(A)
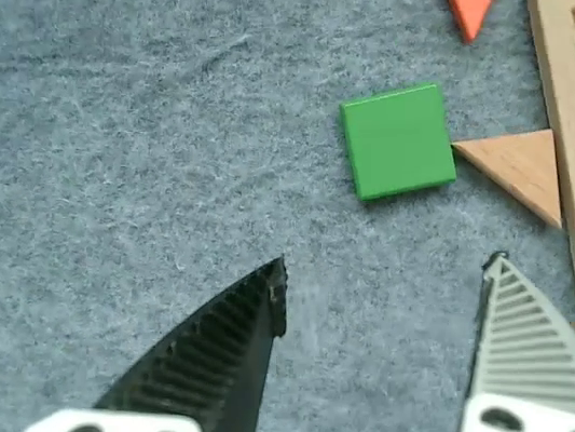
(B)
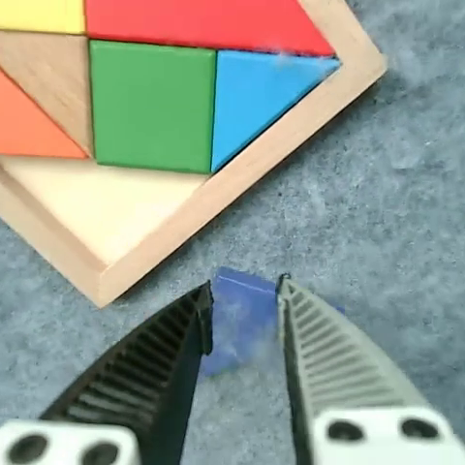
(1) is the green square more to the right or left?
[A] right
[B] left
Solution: B
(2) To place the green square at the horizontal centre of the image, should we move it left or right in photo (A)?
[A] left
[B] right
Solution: A
